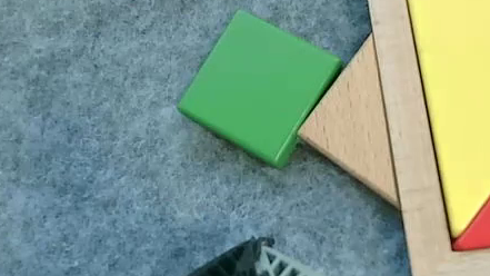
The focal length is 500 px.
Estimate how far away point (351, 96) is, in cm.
13.9
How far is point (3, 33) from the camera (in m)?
0.189
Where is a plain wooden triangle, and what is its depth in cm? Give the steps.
Location: (345, 128)
Endpoints: (299, 135), (386, 120)
Size in the image = √((386 - 299)² + (135 - 120)²) = 88 px
True size ≈ 2.4 cm
Distance = focal length × true size / size in the image = 500 × 2.4 / 88 = 13.6 cm
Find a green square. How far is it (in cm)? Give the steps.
Location: (263, 78)
Endpoints: (229, 139), (289, 34)
Size in the image = √((289 - 229)² + (139 - 34)²) = 121 px
True size ≈ 3.5 cm
Distance = focal length × true size / size in the image = 500 × 3.5 / 121 = 14.5 cm
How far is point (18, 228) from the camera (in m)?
0.171
